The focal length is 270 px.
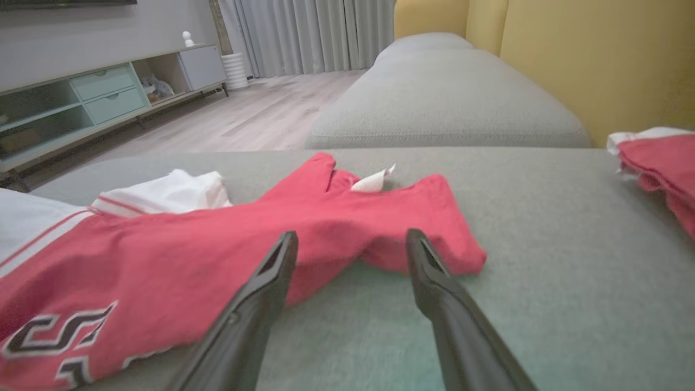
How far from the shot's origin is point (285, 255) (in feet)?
0.305

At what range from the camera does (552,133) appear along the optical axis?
442mm

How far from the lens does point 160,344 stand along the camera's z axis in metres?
0.128

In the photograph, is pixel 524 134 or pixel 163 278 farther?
pixel 524 134

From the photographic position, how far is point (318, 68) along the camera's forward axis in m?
3.424

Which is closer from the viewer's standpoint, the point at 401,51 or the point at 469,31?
the point at 401,51

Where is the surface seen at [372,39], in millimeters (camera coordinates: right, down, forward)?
(293, -2089, 3109)

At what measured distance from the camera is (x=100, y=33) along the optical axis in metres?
1.847

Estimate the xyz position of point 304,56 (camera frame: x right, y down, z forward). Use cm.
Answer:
(-55.4, -204.9, 337.8)

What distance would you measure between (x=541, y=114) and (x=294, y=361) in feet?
1.859

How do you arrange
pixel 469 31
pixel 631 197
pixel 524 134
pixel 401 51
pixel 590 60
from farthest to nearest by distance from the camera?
pixel 469 31
pixel 401 51
pixel 590 60
pixel 524 134
pixel 631 197

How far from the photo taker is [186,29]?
2.562 meters

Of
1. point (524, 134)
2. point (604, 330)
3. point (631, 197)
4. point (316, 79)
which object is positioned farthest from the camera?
point (316, 79)

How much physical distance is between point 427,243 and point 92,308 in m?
0.184

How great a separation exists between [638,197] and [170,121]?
277.4cm

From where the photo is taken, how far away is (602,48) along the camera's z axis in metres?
0.465

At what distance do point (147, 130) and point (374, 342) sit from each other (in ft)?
8.547

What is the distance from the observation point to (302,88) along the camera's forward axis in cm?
269.8

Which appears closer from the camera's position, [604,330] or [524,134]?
[604,330]

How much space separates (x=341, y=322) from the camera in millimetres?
146

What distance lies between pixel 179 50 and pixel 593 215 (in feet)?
9.480

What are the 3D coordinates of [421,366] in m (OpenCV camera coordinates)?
(0.035, 0.071, 0.125)

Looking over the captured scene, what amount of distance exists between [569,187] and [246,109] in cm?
244.7
